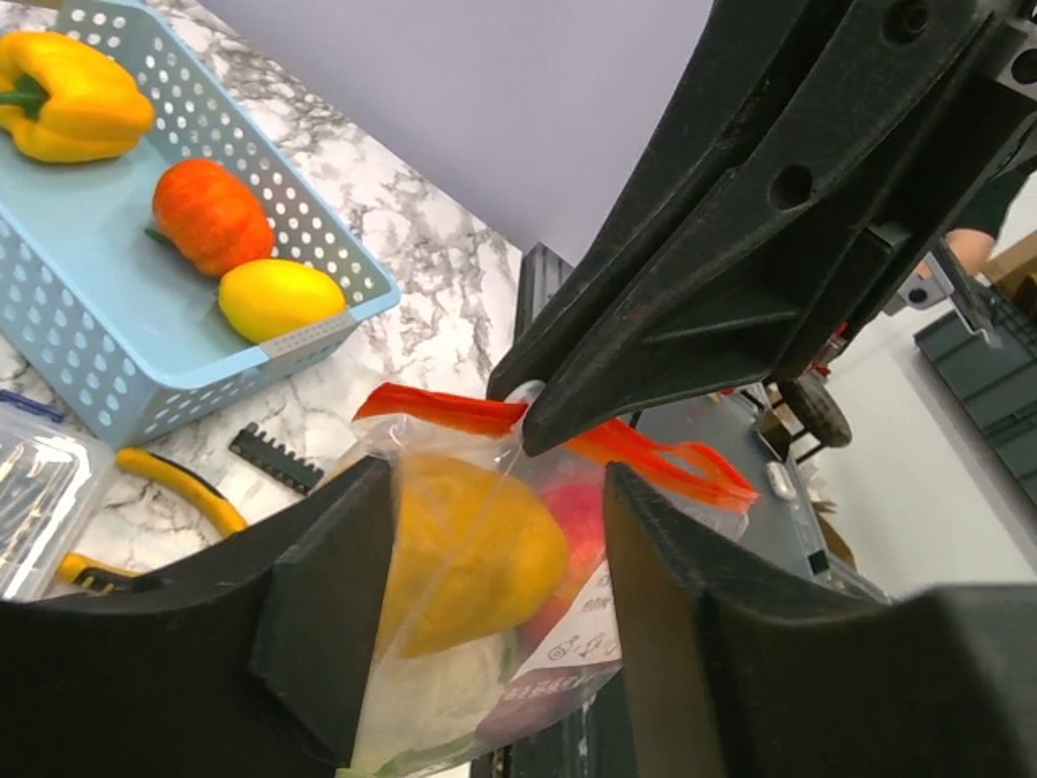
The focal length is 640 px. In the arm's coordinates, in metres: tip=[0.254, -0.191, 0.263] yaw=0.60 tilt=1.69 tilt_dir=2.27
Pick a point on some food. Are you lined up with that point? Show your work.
Food: at (73, 106)
Where the gripper would land if it went straight down: (450, 517)
Gap right in the picture ≈ -0.213 m
Gap up in the picture ≈ 0.315 m
Picture right, in the arm's axes = (cos(yaw), sin(yaw)) = (cos(0.60), sin(0.60)) = (0.825, 0.565)
Picture up, in the arm's axes = (-sin(yaw), cos(yaw)) = (-0.565, 0.825)
Move = gap right × picture right + gap up × picture up = -0.213 × (0.825, 0.565) + 0.315 × (-0.565, 0.825) = (-0.354, 0.140) m
Target = tip + move = (0.254, -0.191) + (-0.354, 0.140) = (-0.100, -0.051) m
Length of the move = √((-0.354)² + 0.140²) = 0.381 m
Lined up (within 0.02 m)? 0.381 ≥ 0.02, so no
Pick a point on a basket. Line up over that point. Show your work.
Basket: at (94, 271)
Where the gripper would land if it went straight down: (450, 517)
Gap right in the picture ≈ -0.155 m
Gap up in the picture ≈ 0.253 m
Picture right, in the arm's axes = (cos(yaw), sin(yaw)) = (cos(0.60), sin(0.60)) = (0.825, 0.565)
Picture up, in the arm's axes = (-sin(yaw), cos(yaw)) = (-0.565, 0.825)
Move = gap right × picture right + gap up × picture up = -0.155 × (0.825, 0.565) + 0.253 × (-0.565, 0.825) = (-0.271, 0.121) m
Target = tip + move = (0.254, -0.191) + (-0.271, 0.121) = (-0.017, -0.070) m
Length of the move = √((-0.271)² + 0.121²) = 0.297 m
Already lined up (within 0.02 m)? 0.297 ≥ 0.02, so no
